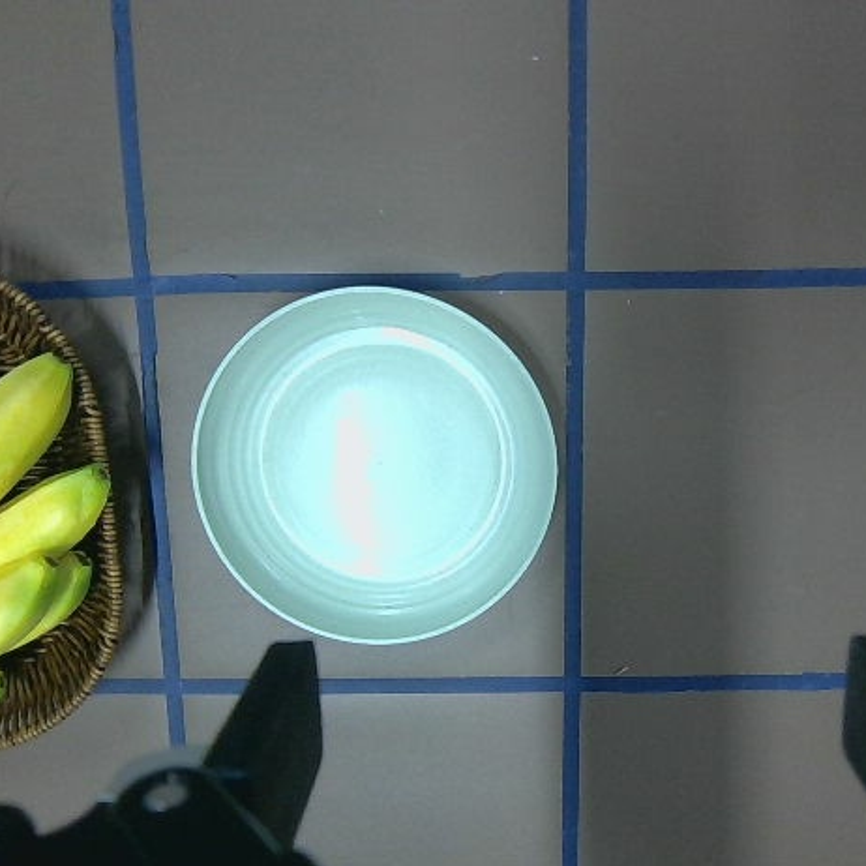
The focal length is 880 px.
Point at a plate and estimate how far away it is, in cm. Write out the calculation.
Position in the image: (375, 463)
Edge pixels: (192, 465), (557, 465)
Apparent span = 557 - 192 = 365 px
Real span ~ 19.9 cm
Distance from the camera = focal length * real span / apparent span = 880 * 19.9 / 365 = 48.0 cm
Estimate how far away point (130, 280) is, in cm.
48.4
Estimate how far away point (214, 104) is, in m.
0.467
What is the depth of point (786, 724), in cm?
53.0
